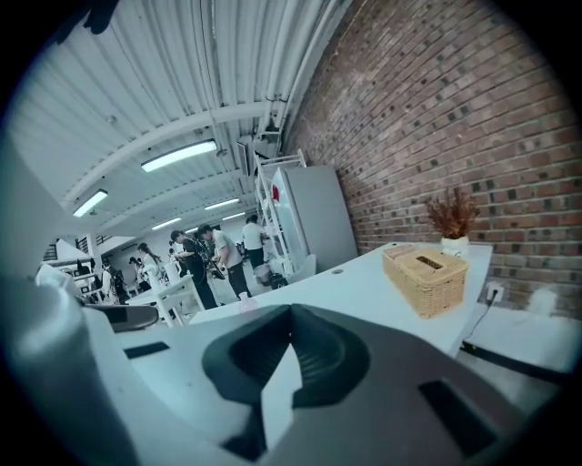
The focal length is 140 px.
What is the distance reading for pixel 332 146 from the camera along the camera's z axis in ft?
4.014

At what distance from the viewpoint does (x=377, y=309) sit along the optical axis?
0.313 m

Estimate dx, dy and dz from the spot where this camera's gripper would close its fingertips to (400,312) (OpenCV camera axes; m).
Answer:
(0.280, 0.144, 0.158)

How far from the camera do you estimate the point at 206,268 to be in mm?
2038

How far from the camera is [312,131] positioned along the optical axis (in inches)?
56.16

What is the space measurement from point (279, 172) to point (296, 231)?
0.517 metres

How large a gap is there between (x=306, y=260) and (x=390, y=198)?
2.533 ft

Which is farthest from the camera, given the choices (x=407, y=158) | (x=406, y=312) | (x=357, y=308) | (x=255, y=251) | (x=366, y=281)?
(x=255, y=251)

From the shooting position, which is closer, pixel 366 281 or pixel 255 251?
pixel 366 281

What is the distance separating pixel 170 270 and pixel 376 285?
2.142 metres

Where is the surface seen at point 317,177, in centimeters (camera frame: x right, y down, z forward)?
(23.1, -50.6, 116.6)

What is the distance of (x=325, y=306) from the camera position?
0.422m

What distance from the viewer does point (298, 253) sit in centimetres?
124.6

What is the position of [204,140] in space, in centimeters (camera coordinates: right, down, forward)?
(-124.5, -133.0, 152.5)

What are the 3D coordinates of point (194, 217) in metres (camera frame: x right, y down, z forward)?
(-3.307, -0.556, 4.050)

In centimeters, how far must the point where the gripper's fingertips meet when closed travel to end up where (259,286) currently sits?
302.7

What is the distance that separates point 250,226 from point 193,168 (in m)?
1.886

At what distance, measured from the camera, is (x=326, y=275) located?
2.176 feet

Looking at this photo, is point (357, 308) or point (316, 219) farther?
point (316, 219)

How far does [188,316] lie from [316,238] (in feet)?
8.828

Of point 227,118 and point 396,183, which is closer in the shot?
point 396,183

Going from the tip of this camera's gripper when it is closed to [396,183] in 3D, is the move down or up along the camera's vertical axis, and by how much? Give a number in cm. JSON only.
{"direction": "up", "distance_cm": 39.4}

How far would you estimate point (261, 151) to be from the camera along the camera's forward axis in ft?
7.560

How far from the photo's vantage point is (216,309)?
57.7cm

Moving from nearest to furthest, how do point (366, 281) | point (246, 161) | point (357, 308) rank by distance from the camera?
point (357, 308) < point (366, 281) < point (246, 161)

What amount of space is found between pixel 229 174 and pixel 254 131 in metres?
1.421

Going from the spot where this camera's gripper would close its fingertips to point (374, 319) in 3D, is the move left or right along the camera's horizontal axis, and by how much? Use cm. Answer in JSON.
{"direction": "right", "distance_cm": 21.5}
